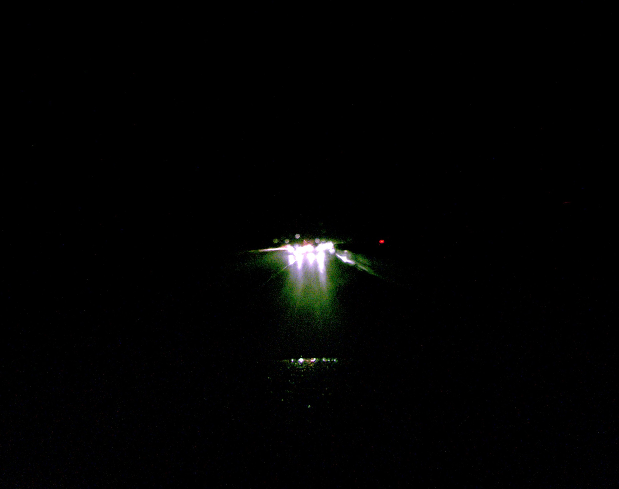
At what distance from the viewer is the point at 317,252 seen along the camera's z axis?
43.6 metres

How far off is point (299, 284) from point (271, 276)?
127 inches

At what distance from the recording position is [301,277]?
11026 millimetres

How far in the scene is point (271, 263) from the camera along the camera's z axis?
66.6 ft

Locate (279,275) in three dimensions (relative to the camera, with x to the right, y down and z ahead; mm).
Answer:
(-1750, 1582, 12175)

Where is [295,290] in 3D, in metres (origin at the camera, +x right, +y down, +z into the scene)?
(-0.58, 1.61, 8.04)

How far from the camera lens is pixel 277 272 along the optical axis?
44.0ft

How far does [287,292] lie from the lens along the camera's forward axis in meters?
7.77

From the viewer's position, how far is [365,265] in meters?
13.1

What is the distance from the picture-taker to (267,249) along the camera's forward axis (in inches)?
2134

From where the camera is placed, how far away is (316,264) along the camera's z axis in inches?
692

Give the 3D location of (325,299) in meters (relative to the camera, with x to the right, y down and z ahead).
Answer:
(0.07, 0.26, 1.06)

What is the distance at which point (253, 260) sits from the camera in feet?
82.2

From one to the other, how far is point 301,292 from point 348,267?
315 inches
